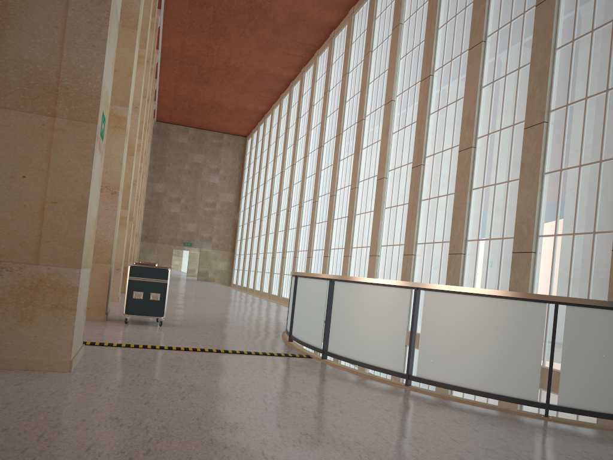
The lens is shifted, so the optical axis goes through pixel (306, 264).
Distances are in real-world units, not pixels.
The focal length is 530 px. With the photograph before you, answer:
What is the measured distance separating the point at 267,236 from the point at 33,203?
3852 cm

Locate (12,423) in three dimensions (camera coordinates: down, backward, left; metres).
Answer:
(1.50, -5.03, 2.79)

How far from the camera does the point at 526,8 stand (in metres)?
15.6

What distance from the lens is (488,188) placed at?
16448mm

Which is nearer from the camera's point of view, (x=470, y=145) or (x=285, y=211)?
(x=470, y=145)

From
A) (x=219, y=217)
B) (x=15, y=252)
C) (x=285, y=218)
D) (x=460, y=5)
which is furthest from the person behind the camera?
(x=219, y=217)

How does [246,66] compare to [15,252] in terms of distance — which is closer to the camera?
[15,252]

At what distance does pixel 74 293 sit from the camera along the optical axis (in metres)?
7.45

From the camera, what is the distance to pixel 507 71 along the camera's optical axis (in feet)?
52.9

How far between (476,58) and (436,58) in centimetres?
322

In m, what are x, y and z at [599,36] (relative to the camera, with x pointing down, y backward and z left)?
(-5.53, -12.82, -7.09)

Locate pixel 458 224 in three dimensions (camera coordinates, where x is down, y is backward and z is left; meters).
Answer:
(-1.32, -17.57, -5.03)

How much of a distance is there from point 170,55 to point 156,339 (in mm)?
34483

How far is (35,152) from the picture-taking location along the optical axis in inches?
288

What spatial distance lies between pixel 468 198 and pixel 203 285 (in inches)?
1319

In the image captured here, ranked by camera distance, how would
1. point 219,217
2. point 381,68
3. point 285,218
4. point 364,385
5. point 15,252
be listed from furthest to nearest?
point 219,217 → point 285,218 → point 381,68 → point 364,385 → point 15,252

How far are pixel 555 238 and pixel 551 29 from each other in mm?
5737

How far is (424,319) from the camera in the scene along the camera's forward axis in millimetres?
8800

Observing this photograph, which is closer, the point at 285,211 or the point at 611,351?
the point at 611,351

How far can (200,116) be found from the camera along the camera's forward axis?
5577cm

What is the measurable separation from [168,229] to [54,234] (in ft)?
178

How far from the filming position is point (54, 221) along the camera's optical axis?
24.2 ft

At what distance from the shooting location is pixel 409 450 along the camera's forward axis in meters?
5.47
